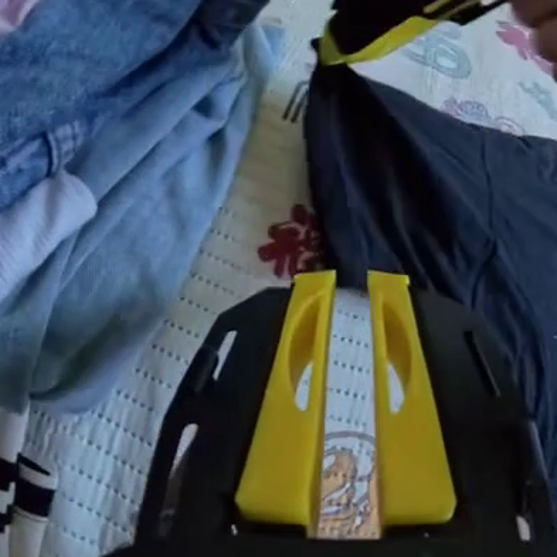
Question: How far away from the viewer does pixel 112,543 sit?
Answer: 15.5 cm.

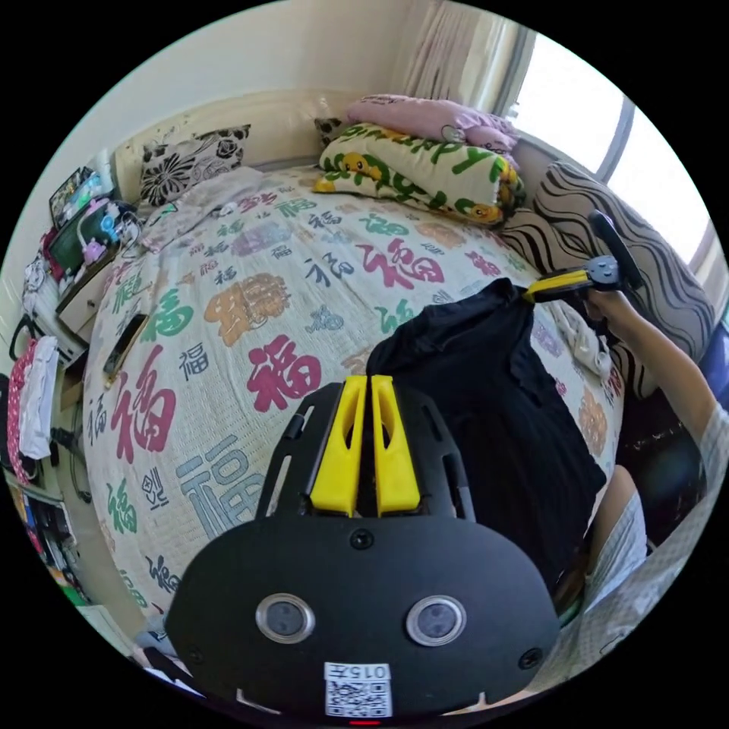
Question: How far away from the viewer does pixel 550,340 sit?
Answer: 48.8 cm.

